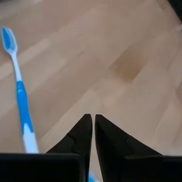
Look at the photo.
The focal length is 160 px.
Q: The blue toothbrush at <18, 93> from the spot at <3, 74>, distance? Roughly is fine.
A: 3 centimetres.
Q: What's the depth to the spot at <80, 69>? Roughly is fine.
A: 24 centimetres.
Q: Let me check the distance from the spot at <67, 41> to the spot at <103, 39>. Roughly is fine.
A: 7 centimetres.
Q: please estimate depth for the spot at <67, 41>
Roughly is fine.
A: 23 centimetres.
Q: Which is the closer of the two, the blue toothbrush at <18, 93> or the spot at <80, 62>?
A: The blue toothbrush at <18, 93>.
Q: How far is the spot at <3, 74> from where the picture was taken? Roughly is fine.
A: 18 centimetres.
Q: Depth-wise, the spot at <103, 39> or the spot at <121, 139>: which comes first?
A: The spot at <121, 139>.
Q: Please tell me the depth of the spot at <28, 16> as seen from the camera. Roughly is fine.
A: 21 centimetres.
